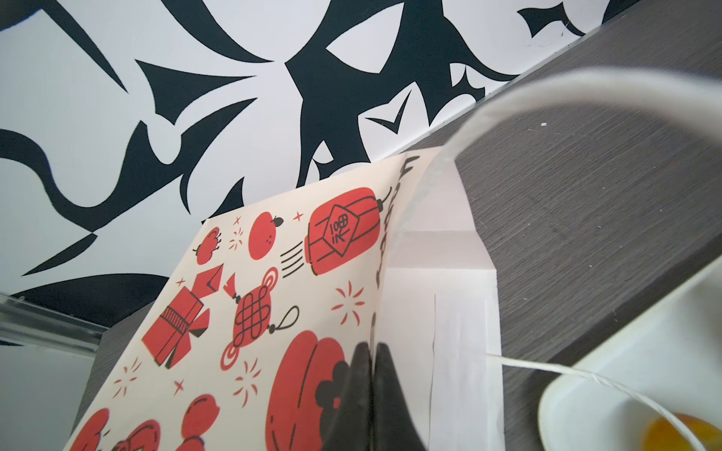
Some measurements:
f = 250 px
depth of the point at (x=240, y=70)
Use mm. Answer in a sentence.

Relative to the camera, the point at (x=240, y=70) sits at a depth of 305mm.

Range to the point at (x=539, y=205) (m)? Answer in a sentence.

The camera sees the point at (x=539, y=205) at a depth of 0.286m.

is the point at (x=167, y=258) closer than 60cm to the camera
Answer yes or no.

yes

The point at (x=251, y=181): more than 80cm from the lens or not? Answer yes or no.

no

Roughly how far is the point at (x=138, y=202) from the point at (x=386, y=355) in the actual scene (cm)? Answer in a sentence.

The straight-line distance between the point at (x=138, y=202) and the point at (x=386, y=355) is 41.6cm.

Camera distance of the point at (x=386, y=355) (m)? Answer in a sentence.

The point at (x=386, y=355) lies at roughly 0.083m from the camera.

